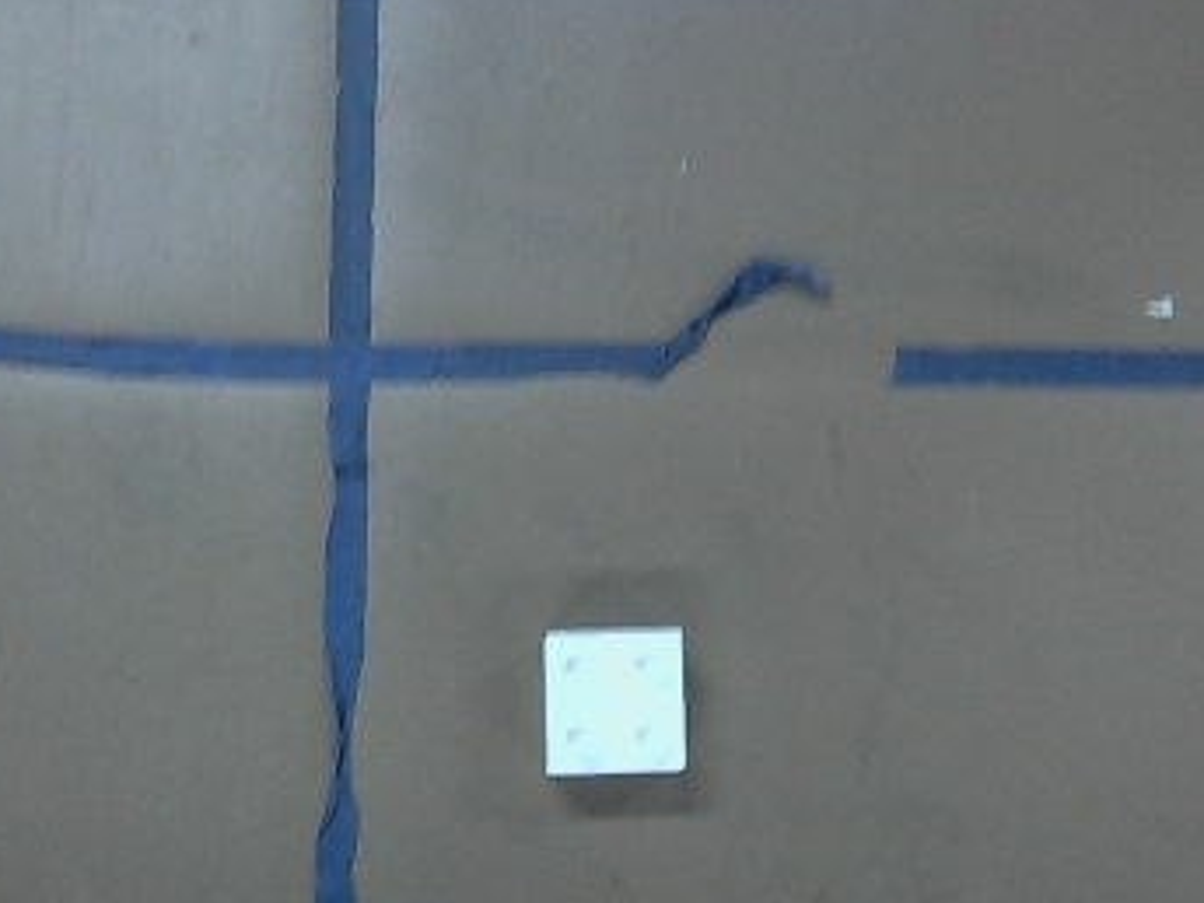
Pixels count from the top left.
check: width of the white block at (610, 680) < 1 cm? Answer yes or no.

No

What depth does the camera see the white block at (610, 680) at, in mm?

369 mm

